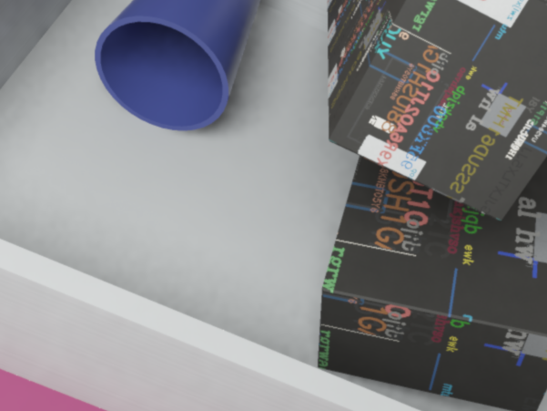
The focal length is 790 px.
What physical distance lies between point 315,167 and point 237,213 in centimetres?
6.1

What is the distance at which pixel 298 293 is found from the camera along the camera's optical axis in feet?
1.268

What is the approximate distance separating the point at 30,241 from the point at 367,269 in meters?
0.152

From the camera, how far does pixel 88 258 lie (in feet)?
1.193

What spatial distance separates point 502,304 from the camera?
314mm

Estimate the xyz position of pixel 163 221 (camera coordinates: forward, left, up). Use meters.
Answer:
(0.388, 0.054, -0.008)

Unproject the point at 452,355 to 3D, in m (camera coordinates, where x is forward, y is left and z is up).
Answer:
(0.330, -0.075, -0.063)

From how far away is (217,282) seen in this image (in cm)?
37.7

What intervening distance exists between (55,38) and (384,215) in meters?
0.214

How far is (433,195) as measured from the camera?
0.355 metres

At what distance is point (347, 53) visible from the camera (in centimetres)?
30.3

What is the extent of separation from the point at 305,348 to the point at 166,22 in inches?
6.50

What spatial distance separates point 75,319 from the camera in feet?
0.919

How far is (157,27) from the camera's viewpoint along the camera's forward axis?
1.459 ft

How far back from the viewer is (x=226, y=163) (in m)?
0.422

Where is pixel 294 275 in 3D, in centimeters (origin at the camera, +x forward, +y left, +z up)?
(39.2, -1.0, -3.5)

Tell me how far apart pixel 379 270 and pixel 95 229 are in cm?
13.6
